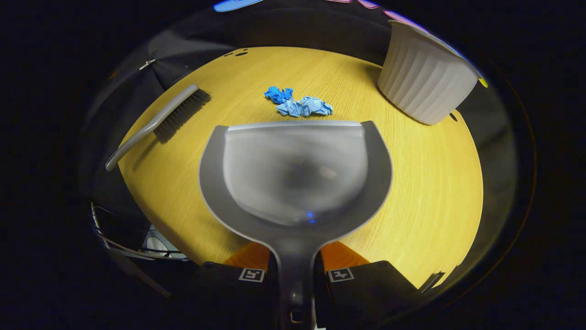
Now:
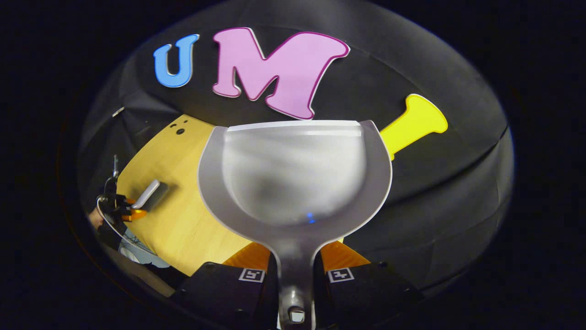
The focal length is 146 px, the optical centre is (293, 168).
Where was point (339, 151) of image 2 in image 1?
moved
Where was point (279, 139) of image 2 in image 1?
moved
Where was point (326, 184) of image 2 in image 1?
moved
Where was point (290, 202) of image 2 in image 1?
moved
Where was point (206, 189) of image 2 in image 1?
moved
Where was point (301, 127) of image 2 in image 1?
moved
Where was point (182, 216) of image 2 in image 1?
hidden
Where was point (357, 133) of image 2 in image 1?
moved
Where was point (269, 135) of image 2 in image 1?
moved
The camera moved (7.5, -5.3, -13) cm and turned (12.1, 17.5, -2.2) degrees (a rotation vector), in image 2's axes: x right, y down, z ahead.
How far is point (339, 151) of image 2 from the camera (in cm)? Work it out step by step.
Match in image 1: it moved, so can't triangulate
Depth ≈ 17.3 cm
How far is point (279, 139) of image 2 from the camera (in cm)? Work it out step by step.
Match in image 1: it moved, so can't triangulate
Depth ≈ 17.5 cm
